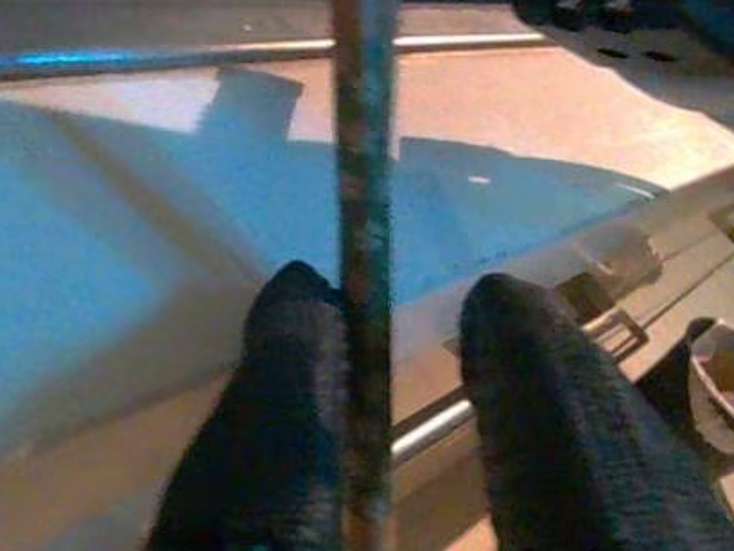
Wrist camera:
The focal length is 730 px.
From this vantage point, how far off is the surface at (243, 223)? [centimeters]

around 12.1 centimeters

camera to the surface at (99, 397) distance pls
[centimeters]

around 9.2 centimeters

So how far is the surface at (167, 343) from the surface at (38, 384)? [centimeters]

around 1.8 centimeters

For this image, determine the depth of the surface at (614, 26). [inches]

around 4.7 inches

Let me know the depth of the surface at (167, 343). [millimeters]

around 101 millimeters

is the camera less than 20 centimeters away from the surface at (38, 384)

yes

